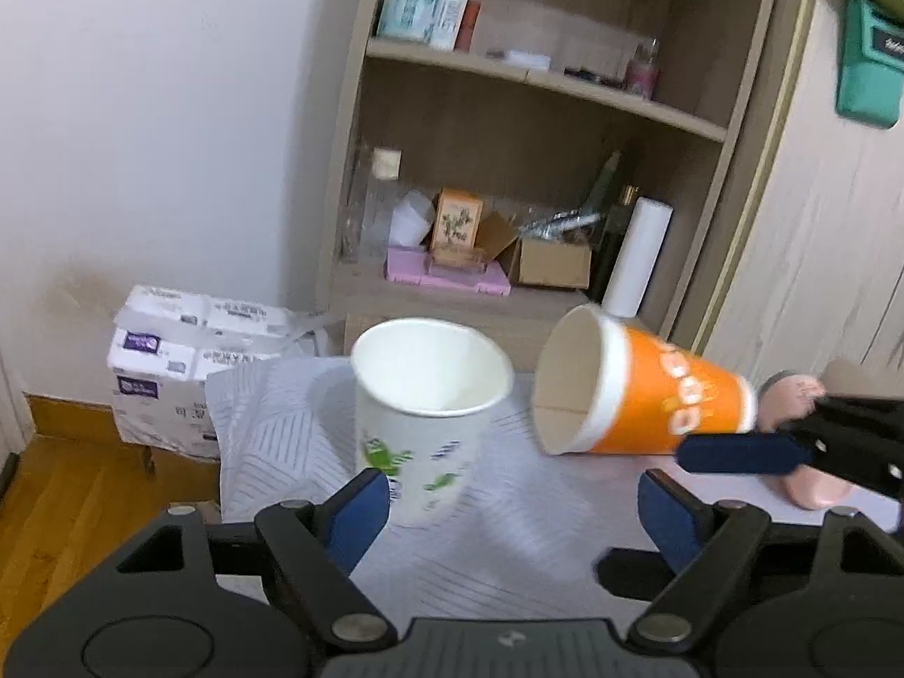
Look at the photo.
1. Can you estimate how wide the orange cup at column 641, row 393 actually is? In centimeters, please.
7.6 centimeters
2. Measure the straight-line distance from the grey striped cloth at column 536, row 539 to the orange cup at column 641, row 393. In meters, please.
0.098 meters
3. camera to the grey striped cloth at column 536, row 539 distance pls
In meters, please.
0.247 meters
